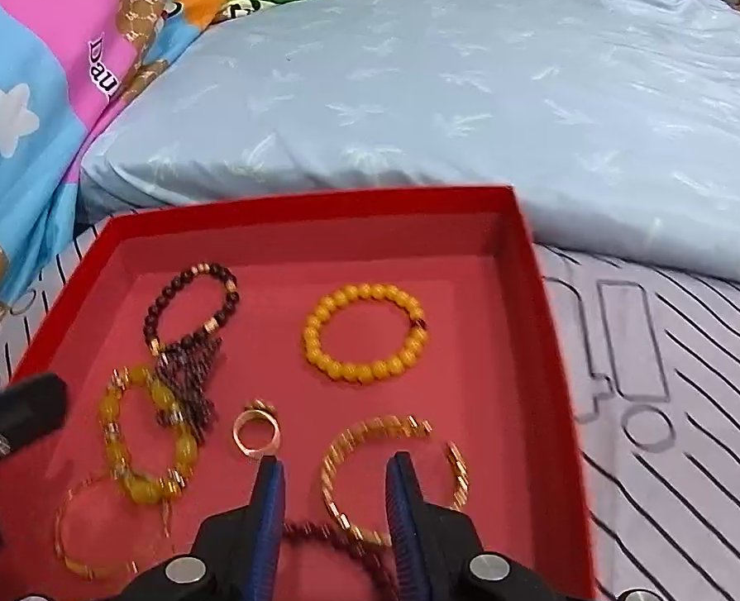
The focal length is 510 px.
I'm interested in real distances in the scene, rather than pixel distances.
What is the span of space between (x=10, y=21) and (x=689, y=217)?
54.4cm

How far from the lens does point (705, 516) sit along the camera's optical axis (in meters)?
0.168

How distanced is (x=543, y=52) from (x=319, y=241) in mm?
351

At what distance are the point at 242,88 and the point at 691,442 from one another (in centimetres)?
44.6

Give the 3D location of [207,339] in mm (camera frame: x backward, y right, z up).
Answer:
(-265, -87, -20)

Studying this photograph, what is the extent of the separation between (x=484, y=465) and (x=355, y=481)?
5.4 centimetres

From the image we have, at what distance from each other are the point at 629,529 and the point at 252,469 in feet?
0.529

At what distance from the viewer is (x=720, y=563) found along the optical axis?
0.152m

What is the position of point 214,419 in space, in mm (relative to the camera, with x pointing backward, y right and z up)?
(-230, -73, -56)

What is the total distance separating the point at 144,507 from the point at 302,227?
0.562 ft

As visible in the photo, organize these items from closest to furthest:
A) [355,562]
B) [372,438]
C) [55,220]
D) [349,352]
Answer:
[355,562]
[372,438]
[349,352]
[55,220]

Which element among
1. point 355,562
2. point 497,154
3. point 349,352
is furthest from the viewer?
point 497,154

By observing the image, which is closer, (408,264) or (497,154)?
(408,264)

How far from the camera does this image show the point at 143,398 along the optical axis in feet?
0.796

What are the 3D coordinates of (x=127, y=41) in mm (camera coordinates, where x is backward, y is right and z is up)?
(-456, -251, 285)

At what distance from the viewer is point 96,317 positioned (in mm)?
269

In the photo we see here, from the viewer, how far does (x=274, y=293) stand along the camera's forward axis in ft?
0.947

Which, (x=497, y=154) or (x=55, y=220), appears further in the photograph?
(x=55, y=220)

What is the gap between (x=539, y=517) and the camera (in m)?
0.176

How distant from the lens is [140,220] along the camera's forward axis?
288 mm

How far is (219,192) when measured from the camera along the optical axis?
35.6 centimetres

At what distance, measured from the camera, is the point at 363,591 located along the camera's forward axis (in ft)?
0.545

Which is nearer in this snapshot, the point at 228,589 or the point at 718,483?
the point at 228,589
